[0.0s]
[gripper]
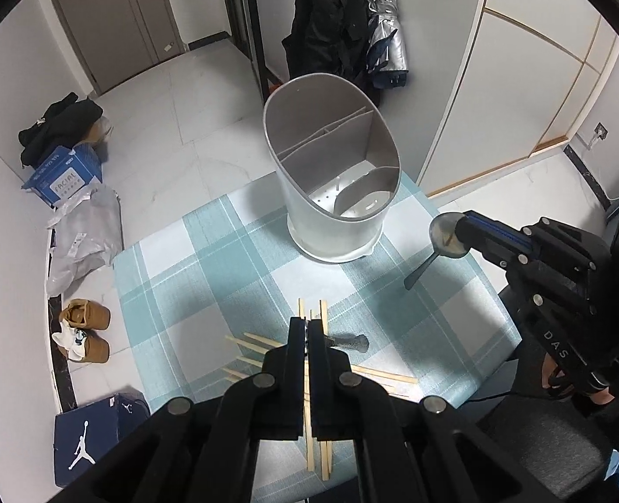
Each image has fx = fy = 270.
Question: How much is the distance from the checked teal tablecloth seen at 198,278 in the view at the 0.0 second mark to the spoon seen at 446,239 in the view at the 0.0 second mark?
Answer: 276 mm

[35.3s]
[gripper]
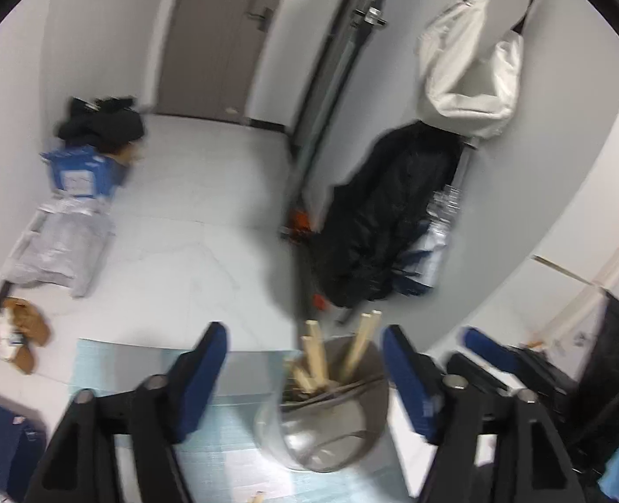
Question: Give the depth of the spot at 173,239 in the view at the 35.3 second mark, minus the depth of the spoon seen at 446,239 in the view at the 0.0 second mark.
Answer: 854 mm

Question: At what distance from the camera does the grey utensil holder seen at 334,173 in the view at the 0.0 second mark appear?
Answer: 264 mm

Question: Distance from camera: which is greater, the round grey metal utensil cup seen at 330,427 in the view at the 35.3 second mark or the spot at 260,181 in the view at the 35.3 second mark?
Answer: the spot at 260,181 in the view at the 35.3 second mark

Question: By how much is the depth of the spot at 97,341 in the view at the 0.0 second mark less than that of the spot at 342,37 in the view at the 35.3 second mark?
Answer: 700 mm

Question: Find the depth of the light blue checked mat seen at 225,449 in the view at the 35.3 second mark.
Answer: 248 mm

